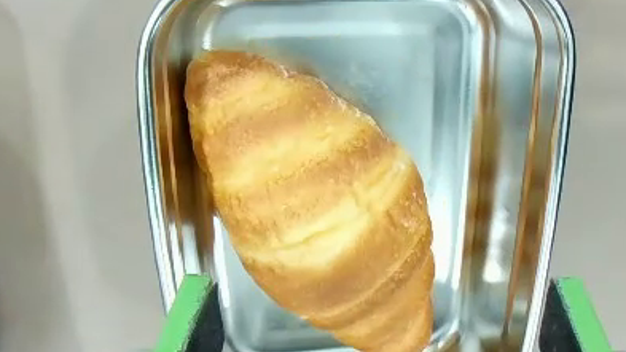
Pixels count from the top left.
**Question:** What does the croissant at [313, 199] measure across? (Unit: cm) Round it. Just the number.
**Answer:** 7

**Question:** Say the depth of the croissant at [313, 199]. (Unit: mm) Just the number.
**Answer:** 175

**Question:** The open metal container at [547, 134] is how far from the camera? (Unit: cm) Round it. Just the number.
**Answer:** 19

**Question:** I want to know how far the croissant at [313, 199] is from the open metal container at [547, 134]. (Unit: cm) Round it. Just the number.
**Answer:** 8

